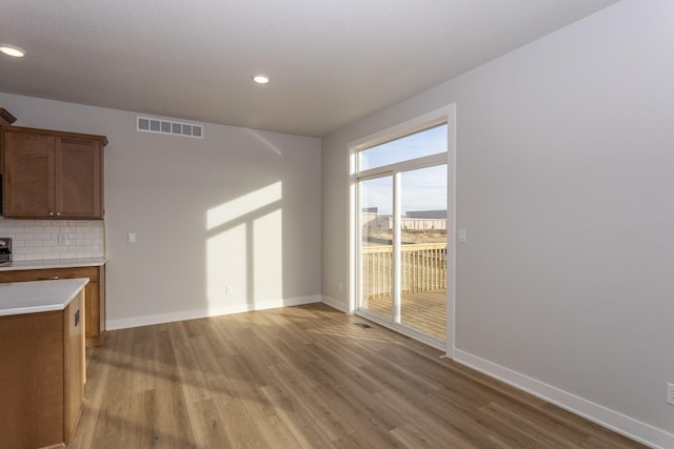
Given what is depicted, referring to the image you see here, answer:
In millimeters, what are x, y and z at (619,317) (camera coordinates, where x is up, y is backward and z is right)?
(-599, -2213, 1829)

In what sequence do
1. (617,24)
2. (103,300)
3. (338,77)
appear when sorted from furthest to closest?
(103,300), (338,77), (617,24)

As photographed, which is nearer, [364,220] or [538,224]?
[538,224]

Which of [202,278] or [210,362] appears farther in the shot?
[202,278]

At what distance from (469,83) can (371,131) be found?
5.08 ft

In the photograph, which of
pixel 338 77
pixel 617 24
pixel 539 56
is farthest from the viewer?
pixel 338 77

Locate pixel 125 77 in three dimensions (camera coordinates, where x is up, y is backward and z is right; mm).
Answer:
(1410, -3271, -2019)

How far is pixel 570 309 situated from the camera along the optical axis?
246cm

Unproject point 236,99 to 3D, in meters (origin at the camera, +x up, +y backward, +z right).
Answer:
(1.42, -3.87, -1.14)

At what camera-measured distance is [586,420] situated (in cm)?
233

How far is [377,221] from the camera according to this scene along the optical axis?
4.69 metres

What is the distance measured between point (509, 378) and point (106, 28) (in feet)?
13.5

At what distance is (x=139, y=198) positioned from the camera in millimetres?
4398

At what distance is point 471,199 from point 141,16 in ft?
9.66

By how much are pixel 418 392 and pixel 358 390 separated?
48 cm

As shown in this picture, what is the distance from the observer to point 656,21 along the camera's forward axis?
2.04 m

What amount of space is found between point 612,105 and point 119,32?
345 centimetres

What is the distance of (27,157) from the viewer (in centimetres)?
354

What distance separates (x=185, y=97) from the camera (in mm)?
3801

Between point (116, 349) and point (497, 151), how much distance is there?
13.9 feet

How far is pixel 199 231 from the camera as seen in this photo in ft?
15.6

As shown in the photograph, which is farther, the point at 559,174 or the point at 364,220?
the point at 364,220

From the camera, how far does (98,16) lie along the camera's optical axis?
230 centimetres
